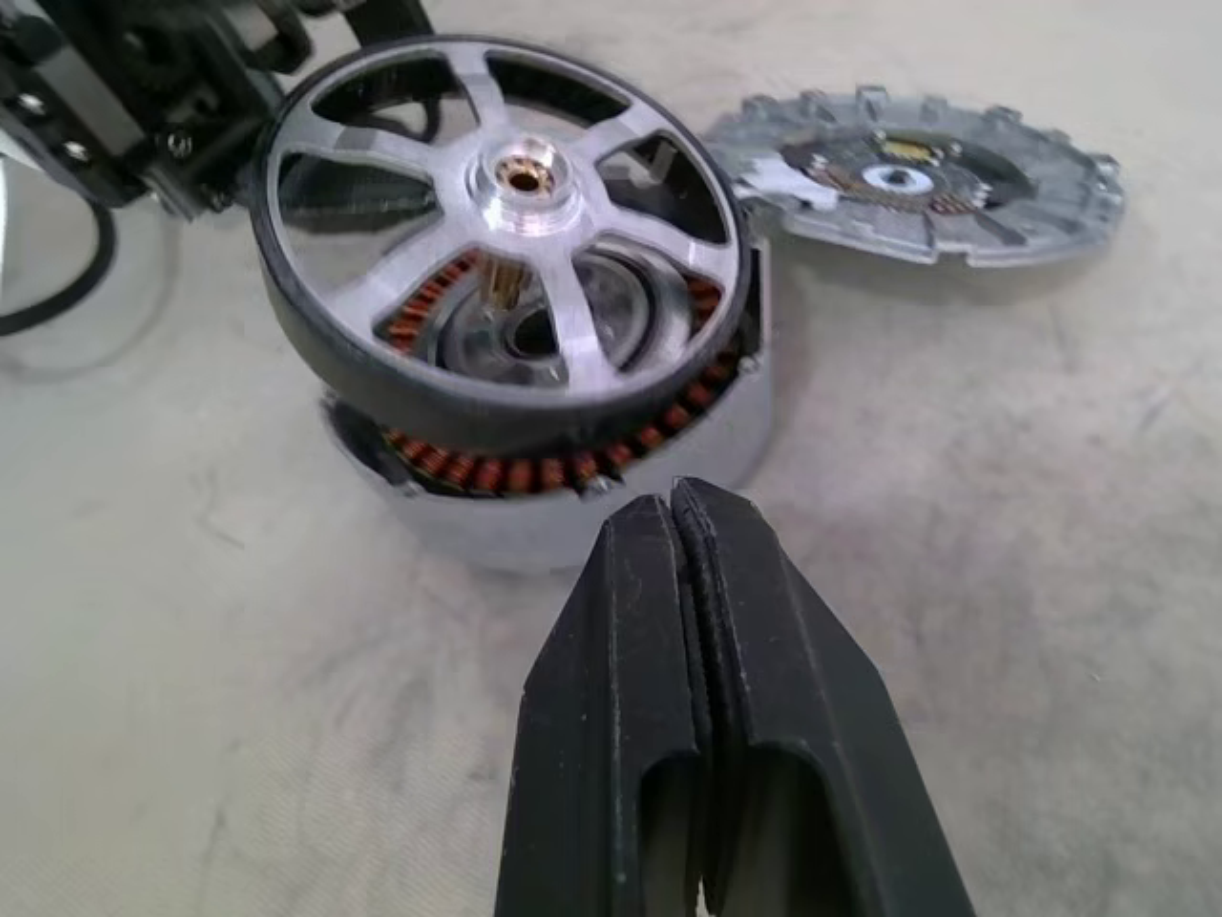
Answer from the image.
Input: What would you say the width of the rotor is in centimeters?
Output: 8.3
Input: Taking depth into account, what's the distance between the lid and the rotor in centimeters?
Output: 10.6
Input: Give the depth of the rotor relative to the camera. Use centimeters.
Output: 12.2
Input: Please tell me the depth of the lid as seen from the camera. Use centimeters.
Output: 17.1
